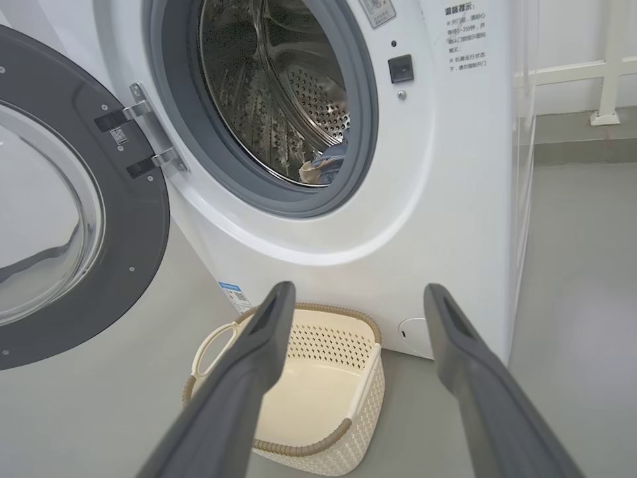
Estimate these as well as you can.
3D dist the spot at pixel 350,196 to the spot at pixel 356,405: 9.6 inches
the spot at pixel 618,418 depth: 13.8 inches
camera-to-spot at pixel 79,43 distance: 17.1 inches
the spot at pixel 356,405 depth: 14.1 inches
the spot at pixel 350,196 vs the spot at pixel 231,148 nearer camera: The spot at pixel 350,196
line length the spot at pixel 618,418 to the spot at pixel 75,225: 29.3 inches
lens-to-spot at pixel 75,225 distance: 18.0 inches
